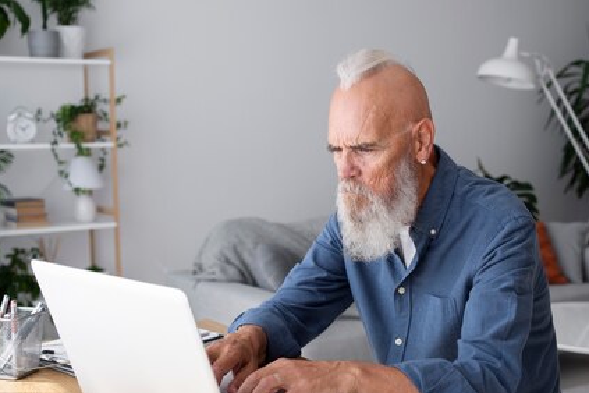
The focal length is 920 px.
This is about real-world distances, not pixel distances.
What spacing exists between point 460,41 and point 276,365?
4590mm

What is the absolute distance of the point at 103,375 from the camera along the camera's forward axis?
1380 millimetres

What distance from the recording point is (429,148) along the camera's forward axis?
1648 mm

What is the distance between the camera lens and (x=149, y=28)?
4527 millimetres

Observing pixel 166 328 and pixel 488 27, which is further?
pixel 488 27

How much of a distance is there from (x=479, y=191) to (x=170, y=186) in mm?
3140

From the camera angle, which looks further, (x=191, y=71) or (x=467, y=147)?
(x=467, y=147)

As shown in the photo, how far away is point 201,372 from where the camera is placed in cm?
115

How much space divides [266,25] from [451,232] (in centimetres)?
337

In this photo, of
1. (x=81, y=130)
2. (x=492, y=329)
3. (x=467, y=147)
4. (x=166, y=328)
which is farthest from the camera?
(x=467, y=147)

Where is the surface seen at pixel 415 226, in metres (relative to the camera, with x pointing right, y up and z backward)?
(0.22, -0.05, -1.67)

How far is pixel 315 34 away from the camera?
502 centimetres

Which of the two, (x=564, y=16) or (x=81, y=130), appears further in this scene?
(x=564, y=16)

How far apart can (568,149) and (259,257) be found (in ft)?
9.44

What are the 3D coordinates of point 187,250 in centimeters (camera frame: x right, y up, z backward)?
(-55, -28, -475)

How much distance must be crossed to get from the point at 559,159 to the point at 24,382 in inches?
201

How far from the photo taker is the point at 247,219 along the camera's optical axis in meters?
4.13

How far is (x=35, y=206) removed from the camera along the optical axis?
13.3 ft

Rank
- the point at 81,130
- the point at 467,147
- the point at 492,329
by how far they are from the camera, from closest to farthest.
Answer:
the point at 492,329 → the point at 81,130 → the point at 467,147

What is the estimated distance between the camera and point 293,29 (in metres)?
4.94

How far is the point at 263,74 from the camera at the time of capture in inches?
192

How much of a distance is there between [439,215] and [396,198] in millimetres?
95

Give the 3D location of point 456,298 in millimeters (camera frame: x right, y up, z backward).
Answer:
(283, -179, -1597)
